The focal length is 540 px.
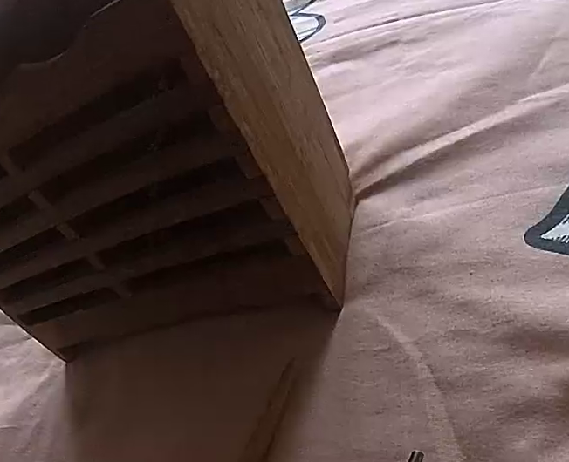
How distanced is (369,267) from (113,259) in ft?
0.282

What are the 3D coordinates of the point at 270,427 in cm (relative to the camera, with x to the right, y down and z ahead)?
(-0.5, 5.6, 14.8)

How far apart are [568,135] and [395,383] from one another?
119 mm

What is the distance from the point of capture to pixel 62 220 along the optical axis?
164mm

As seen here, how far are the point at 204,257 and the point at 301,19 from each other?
0.987ft

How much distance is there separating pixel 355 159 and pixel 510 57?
0.326 feet

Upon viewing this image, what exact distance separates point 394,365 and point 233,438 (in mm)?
53

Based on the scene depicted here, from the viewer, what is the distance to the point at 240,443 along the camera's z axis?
0.150 m

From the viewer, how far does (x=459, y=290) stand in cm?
15.4

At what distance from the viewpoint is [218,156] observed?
0.139m

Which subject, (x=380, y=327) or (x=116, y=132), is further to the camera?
(x=380, y=327)

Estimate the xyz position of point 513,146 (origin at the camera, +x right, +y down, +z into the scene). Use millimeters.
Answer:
(85, -35, 192)

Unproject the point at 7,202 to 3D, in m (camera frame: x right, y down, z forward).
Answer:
(-0.091, -0.014, 0.160)

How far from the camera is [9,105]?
13.3 centimetres

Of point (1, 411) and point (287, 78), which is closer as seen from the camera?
point (287, 78)

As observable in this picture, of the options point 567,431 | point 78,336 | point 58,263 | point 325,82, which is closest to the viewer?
point 567,431

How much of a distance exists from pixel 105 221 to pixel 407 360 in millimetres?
101

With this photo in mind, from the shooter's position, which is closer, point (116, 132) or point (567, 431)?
point (567, 431)

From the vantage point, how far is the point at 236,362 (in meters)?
0.174

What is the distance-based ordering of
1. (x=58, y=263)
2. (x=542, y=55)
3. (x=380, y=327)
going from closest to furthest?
(x=380, y=327)
(x=58, y=263)
(x=542, y=55)

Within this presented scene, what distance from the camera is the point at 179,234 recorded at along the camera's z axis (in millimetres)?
162

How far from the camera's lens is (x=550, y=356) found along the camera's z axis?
0.405 ft

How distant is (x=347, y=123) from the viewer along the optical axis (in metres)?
0.251
